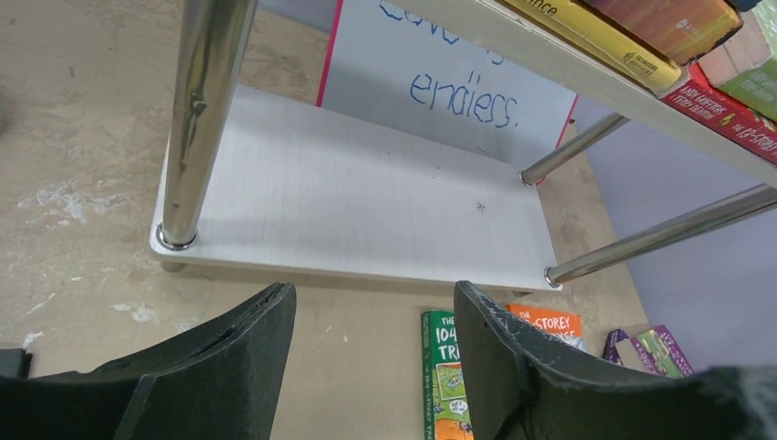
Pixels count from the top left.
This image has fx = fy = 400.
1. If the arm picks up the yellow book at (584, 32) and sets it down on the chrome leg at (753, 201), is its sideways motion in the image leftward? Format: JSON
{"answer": "no"}
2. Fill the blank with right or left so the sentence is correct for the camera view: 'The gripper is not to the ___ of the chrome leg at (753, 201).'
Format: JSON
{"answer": "right"}
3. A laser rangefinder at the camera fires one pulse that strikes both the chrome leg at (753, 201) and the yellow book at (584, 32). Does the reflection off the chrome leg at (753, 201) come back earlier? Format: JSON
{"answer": "no"}
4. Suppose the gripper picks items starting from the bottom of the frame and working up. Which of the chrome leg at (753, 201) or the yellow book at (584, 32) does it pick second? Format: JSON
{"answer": "the yellow book"}
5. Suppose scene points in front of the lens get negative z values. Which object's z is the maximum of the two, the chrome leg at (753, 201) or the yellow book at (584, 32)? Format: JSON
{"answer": "the yellow book"}
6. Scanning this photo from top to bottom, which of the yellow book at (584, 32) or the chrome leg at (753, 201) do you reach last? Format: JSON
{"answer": "the chrome leg"}
